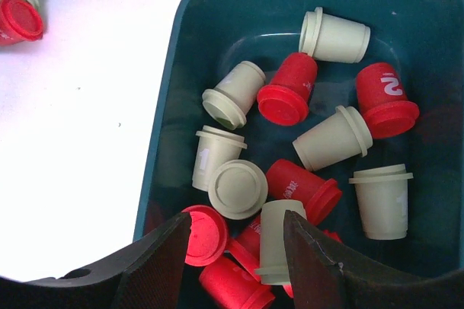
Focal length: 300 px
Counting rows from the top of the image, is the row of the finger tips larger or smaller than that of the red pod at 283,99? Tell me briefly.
The row number is larger for the finger tips.

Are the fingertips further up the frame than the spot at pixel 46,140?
No.

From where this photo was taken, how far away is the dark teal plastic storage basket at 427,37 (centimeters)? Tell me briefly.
It's 18.0 cm away.

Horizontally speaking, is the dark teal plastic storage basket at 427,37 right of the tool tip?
yes

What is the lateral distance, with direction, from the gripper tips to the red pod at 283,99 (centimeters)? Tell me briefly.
Maybe 3.5 cm to the right.

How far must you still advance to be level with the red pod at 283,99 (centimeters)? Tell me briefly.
8.4 cm.

